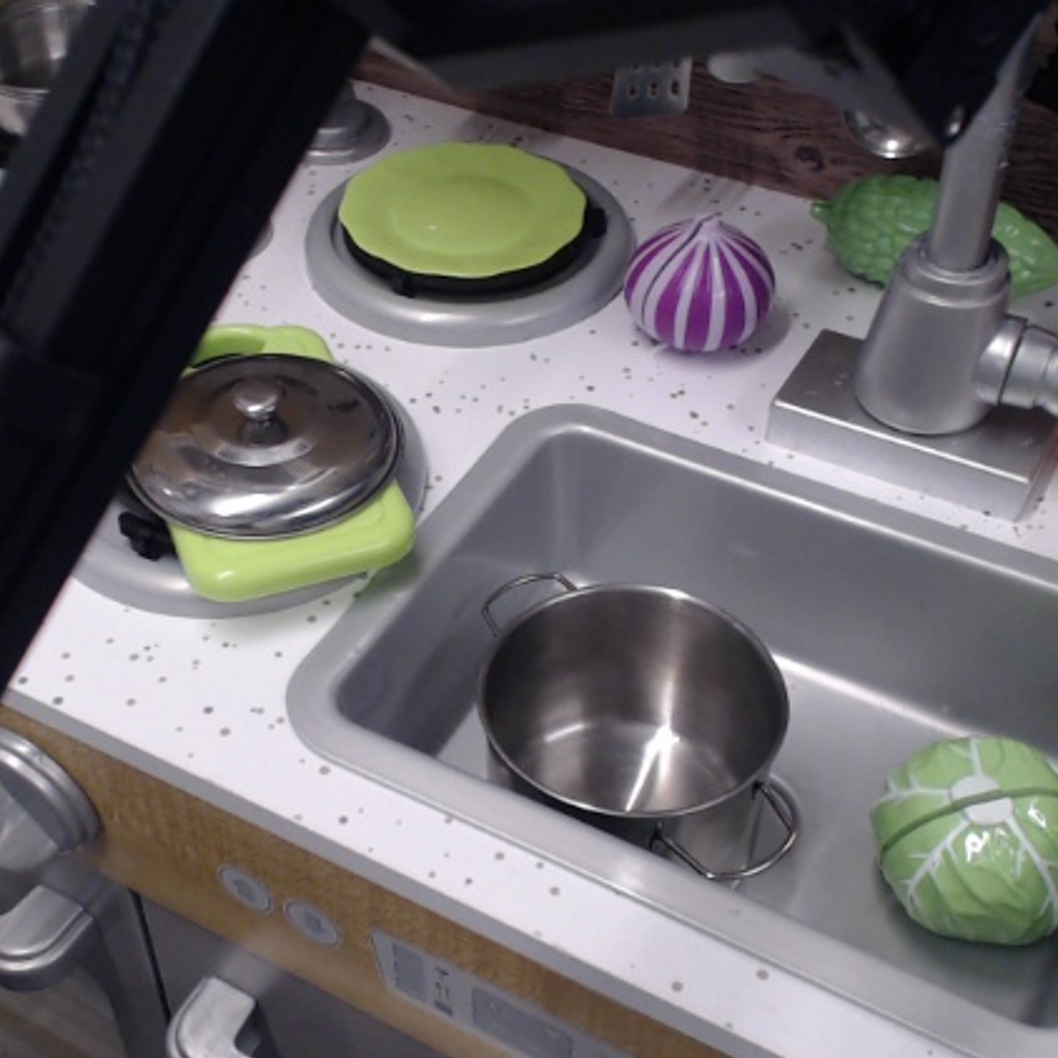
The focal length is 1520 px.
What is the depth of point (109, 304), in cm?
16.2
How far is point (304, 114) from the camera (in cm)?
16.6
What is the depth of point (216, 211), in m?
0.17
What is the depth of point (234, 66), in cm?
15.6
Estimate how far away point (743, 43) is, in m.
0.14
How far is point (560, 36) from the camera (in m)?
0.15
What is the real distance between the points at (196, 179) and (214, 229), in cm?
0.7
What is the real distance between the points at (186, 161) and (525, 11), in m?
0.04
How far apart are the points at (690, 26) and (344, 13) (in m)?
0.04
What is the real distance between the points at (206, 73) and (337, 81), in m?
0.02
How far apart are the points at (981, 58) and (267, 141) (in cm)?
8.2
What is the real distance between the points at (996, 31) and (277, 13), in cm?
8.2
